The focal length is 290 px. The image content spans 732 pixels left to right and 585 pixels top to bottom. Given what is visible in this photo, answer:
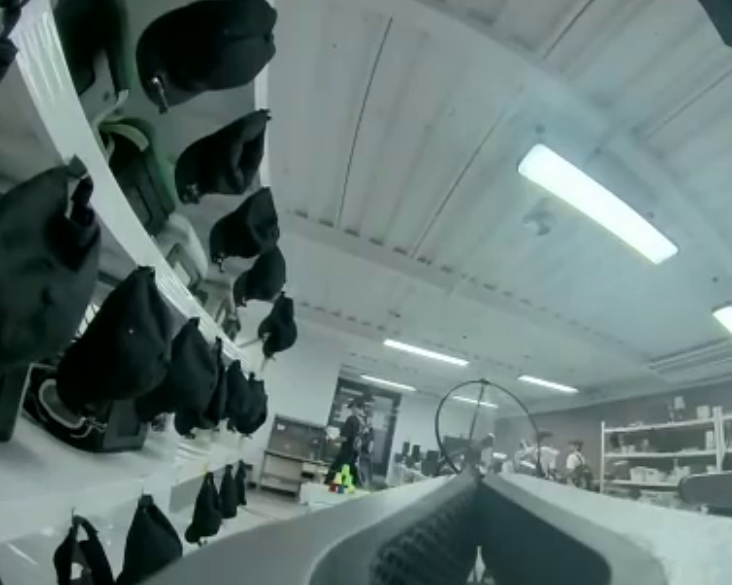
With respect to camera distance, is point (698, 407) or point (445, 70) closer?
point (445, 70)

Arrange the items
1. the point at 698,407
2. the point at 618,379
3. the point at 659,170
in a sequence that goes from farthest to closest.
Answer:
the point at 618,379
the point at 698,407
the point at 659,170

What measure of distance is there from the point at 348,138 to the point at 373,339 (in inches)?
118.30

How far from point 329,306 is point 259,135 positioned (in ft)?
12.161

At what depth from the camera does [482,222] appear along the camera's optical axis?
2102mm

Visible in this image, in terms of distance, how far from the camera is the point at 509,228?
6.703ft

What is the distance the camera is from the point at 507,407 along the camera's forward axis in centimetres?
362.5

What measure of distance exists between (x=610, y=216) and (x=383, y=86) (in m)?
1.434

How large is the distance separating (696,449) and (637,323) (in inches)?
78.74

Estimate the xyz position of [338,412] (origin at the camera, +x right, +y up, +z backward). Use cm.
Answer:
(-50.4, -188.7, -458.3)

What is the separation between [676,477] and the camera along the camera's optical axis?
1845mm

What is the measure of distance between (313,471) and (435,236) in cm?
385.1

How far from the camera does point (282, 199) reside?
8.666 feet

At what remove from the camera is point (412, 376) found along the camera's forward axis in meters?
4.807

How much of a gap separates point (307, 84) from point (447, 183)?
3.513 feet

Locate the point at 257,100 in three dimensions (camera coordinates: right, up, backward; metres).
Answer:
(-0.268, 0.430, -0.644)

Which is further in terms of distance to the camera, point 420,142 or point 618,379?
point 618,379

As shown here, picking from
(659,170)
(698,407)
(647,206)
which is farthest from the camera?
(698,407)

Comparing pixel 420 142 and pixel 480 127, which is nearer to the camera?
pixel 480 127

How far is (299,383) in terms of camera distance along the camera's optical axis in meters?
4.705

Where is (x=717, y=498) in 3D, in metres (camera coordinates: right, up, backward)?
(0.250, -0.155, -0.079)

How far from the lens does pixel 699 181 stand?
0.977 meters

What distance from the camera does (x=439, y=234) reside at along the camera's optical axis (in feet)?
7.829
